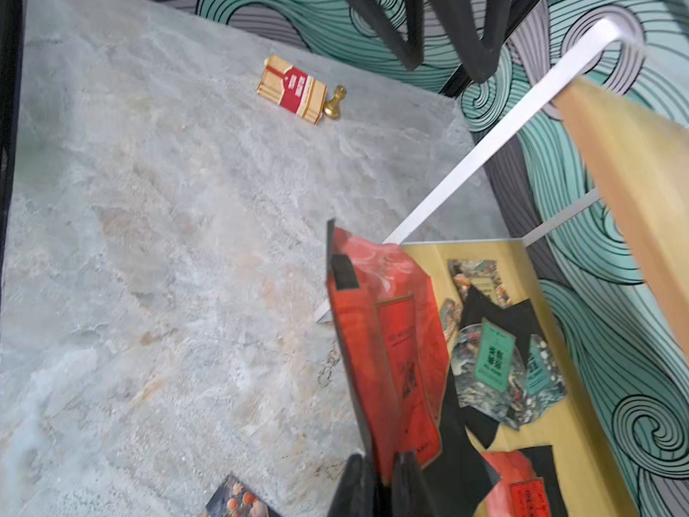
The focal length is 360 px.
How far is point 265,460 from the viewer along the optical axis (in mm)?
351

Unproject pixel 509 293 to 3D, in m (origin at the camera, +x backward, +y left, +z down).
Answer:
(-0.354, -0.168, 0.033)

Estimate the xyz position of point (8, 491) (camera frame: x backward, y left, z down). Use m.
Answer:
(-0.275, 0.235, 0.153)

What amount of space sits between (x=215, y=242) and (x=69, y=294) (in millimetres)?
133

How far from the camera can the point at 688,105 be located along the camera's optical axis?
470 millimetres

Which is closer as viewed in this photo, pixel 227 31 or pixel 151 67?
pixel 151 67

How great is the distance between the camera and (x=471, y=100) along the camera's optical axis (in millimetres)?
779

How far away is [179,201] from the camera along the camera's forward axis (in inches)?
16.28

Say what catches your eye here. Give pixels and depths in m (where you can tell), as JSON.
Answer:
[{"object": "table", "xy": [161, 259], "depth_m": 0.381}, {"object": "shelf", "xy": [592, 438], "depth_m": 0.332}, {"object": "red tea bag", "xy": [388, 349]}]

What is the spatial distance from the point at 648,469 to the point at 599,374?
14.4 centimetres

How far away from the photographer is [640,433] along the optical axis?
53.0 centimetres

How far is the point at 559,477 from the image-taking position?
0.294 meters

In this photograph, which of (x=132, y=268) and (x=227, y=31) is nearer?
(x=132, y=268)

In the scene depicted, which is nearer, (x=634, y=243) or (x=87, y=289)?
(x=634, y=243)

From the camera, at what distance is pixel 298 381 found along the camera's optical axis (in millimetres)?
393

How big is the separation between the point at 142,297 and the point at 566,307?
0.644 m

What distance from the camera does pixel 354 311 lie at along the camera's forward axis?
0.096 metres

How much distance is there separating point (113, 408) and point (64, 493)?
0.058m
